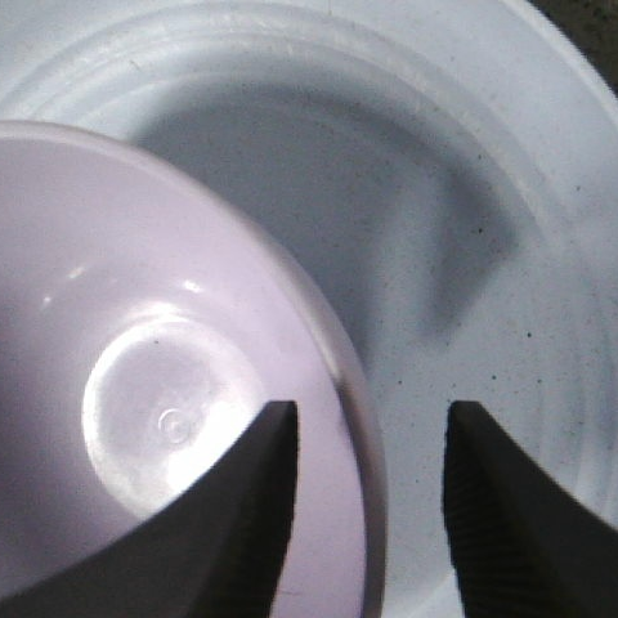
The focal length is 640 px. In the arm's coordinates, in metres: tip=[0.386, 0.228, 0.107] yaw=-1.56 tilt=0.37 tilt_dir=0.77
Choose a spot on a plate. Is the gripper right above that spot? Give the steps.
Plate: pixel (439, 157)
Spot straight below the gripper: (376, 451)
Gap right in the picture ≈ 0.007 m
Gap up in the picture ≈ 0.057 m
Picture right, in the arm's axes = (cos(yaw), sin(yaw)) = (cos(-1.56), sin(-1.56)) = (0.011, -1.000)
Picture up, in the arm's axes = (-sin(yaw), cos(yaw)) = (1.000, 0.011)
Move = gap right · picture right + gap up · picture up = 0.007 · (0.011, -1.000) + 0.057 · (1.000, 0.011) = (0.057, -0.006) m
Goal = tip + move = (0.386, 0.228) + (0.057, -0.006) = (0.443, 0.222) m
Distance to move = √(0.057² + (-0.006)²) = 0.057 m
Lined up (within 0.02 m)? 0.057 ≥ 0.02, so no
